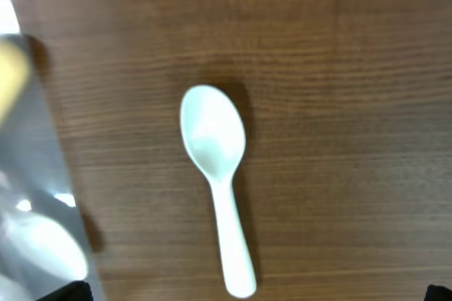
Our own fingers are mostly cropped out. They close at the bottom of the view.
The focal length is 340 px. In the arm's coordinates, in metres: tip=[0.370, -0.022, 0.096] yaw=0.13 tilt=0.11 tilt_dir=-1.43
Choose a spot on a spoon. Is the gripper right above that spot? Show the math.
Spoon: pixel (212, 128)
Where the gripper would land: (258, 138)
Offset right in the image ≈ -0.023 m
Offset up in the image ≈ 0.010 m
Image right, in the arm's axes = (cos(yaw), sin(yaw)) = (cos(0.13), sin(0.13)) = (0.992, 0.130)
Image up, in the arm's axes = (-sin(yaw), cos(yaw)) = (-0.130, 0.992)
Move = offset right × image right + offset up × image up = -0.023 × (0.992, 0.130) + 0.010 × (-0.130, 0.992) = (-0.024, 0.007) m
New position = tip + move = (0.370, -0.022) + (-0.024, 0.007) = (0.346, -0.015) m
Distance to move = √((-0.024)² + 0.007²) = 0.025 m
Lined up (within 0.02 m)? 0.025 ≥ 0.02, so no
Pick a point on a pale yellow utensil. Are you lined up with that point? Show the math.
Pale yellow utensil: pixel (0, 71)
Where the gripper would land: (258, 138)
Offset right in the image ≈ -0.123 m
Offset up in the image ≈ 0.039 m
Image right, in the arm's axes = (cos(yaw), sin(yaw)) = (cos(0.13), sin(0.13)) = (0.992, 0.130)
Image up, in the arm's axes = (-sin(yaw), cos(yaw)) = (-0.130, 0.992)
Move = offset right × image right + offset up × image up = -0.123 × (0.992, 0.130) + 0.039 × (-0.130, 0.992) = (-0.127, 0.023) m
New position = tip + move = (0.370, -0.022) + (-0.127, 0.023) = (0.243, 0.001) m
Distance to move = √((-0.127)² + 0.023²) = 0.129 m
Lined up (within 0.02 m)? 0.129 ≥ 0.02, so no
